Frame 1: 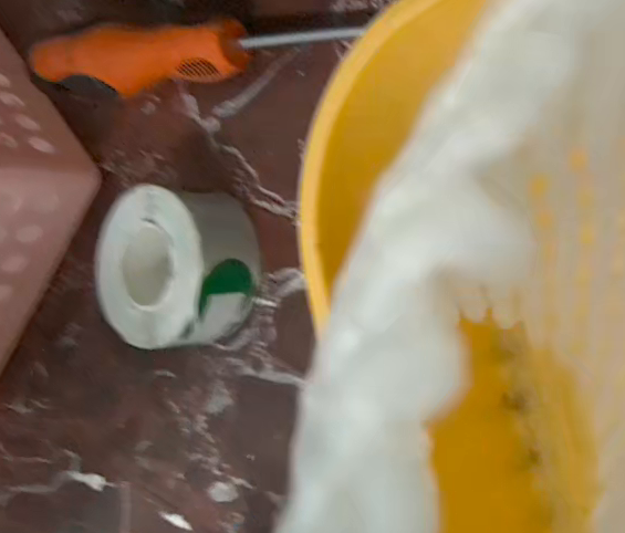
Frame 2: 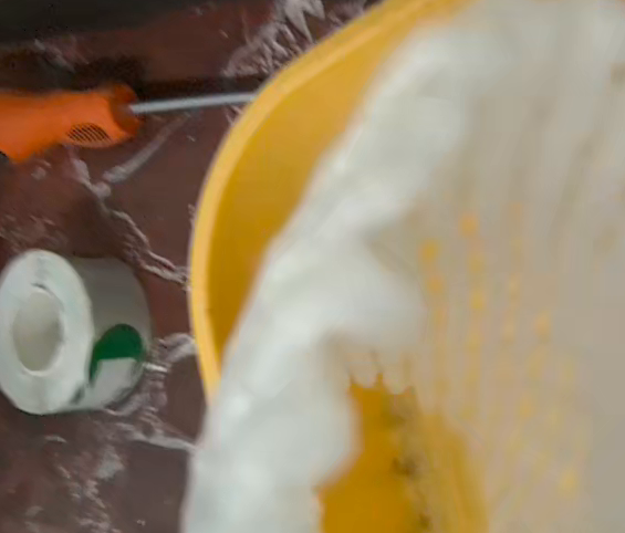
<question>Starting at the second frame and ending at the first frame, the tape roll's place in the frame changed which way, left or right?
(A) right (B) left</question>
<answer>(A) right</answer>
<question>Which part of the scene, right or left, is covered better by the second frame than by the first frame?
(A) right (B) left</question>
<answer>(A) right</answer>
